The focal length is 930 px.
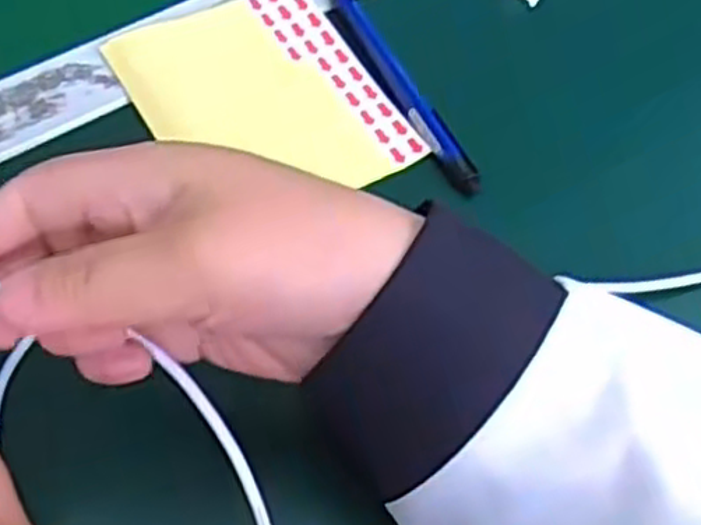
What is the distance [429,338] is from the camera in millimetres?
262

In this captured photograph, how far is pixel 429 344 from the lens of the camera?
0.263m

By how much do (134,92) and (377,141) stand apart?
0.108 m

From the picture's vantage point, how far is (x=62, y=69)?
41.1 centimetres

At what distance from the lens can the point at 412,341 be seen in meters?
0.263

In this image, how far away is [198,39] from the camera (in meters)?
0.425

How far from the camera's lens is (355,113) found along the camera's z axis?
41.2 cm

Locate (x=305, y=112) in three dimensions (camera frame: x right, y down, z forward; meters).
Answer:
(-0.020, -0.066, 0.412)

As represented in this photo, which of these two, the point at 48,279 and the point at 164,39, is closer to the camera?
the point at 48,279

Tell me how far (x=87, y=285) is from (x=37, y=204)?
0.123 ft

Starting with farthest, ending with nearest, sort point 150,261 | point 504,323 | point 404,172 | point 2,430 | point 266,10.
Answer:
point 266,10, point 404,172, point 2,430, point 504,323, point 150,261

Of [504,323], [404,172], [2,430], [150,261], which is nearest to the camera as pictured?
[150,261]

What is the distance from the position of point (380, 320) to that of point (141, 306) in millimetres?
69

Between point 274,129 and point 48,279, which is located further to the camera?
point 274,129

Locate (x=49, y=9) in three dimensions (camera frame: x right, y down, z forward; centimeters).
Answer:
(-27.1, -22.8, 83.8)

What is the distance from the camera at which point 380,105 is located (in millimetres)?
414

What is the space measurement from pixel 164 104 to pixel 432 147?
0.118m

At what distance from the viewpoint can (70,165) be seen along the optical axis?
24.7cm

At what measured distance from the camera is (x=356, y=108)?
414mm

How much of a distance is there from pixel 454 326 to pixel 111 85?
0.221 m

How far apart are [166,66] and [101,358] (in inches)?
7.55

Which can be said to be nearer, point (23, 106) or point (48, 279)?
point (48, 279)

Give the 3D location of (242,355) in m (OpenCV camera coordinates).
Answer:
(-0.032, 0.027, 0.270)
